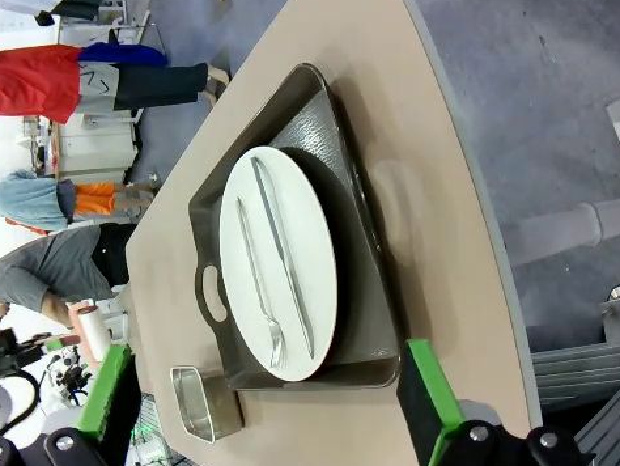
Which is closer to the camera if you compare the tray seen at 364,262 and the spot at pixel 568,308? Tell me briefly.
The tray seen at 364,262 is closer to the camera.
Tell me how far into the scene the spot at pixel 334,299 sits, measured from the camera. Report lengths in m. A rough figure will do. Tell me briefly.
I'd estimate 0.42 metres.
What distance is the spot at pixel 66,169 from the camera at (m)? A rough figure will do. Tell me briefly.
The camera is 3.94 metres from the spot at pixel 66,169.
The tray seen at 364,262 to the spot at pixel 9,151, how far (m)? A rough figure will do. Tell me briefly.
Estimated: 4.51 metres.
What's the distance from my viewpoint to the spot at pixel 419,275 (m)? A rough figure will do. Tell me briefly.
Its depth is about 0.36 metres.
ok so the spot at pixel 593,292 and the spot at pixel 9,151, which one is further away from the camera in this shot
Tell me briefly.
The spot at pixel 9,151 is deeper.
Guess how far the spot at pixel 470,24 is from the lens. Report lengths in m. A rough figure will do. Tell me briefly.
1.22 metres.
